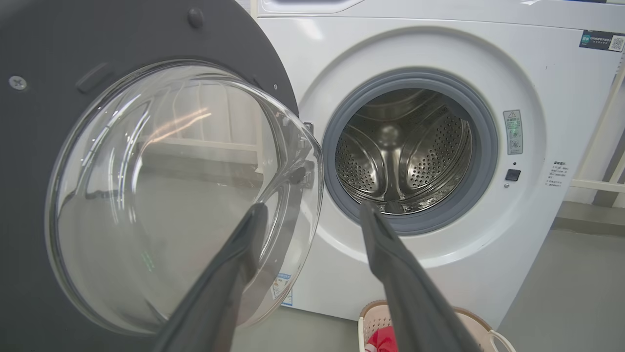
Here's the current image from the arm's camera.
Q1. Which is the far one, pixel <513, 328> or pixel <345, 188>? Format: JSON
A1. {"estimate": "pixel <513, 328>"}

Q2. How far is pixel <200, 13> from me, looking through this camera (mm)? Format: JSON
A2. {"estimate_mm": 210}

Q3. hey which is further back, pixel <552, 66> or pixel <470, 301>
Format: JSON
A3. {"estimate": "pixel <470, 301>"}

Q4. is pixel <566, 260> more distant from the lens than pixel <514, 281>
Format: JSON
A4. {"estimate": true}

